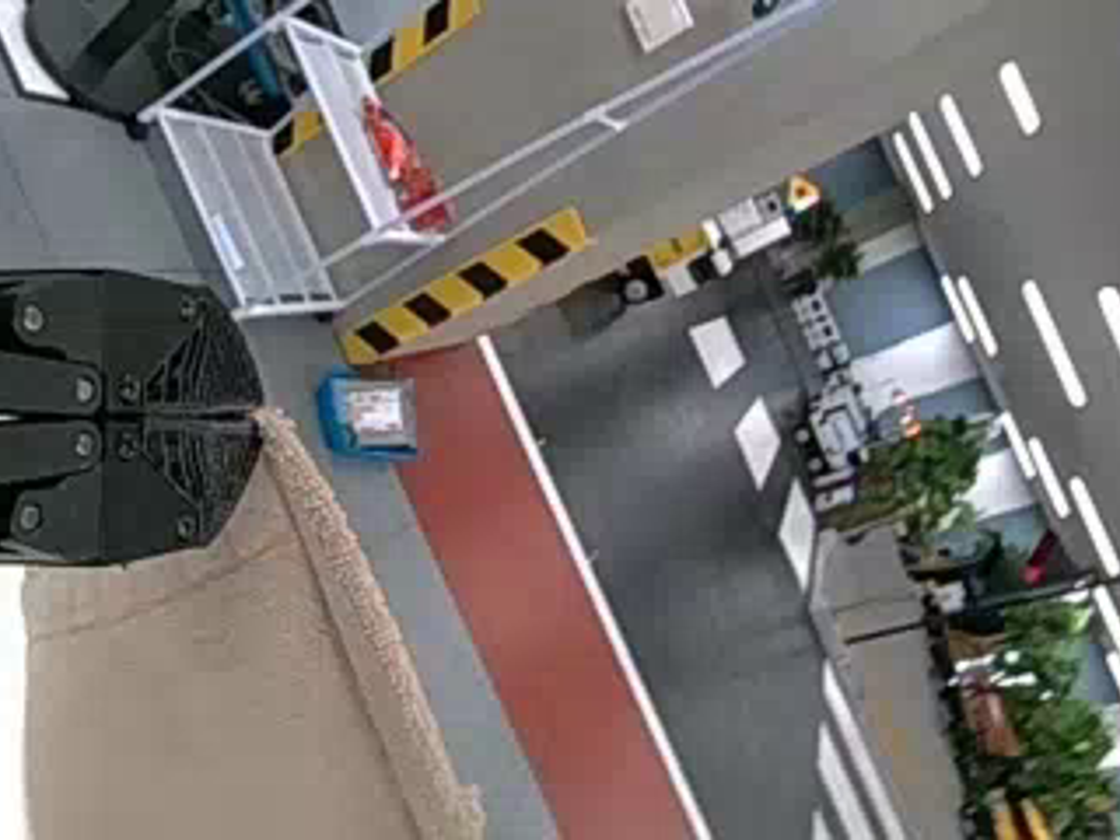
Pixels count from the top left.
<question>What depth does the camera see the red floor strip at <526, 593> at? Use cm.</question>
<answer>Approx. 257.3 cm</answer>
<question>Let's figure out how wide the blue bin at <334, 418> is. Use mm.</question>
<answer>Approx. 261 mm</answer>
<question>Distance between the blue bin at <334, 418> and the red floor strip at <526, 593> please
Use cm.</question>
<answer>Approx. 98.0 cm</answer>
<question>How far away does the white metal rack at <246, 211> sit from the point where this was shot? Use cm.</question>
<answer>Approx. 197.5 cm</answer>
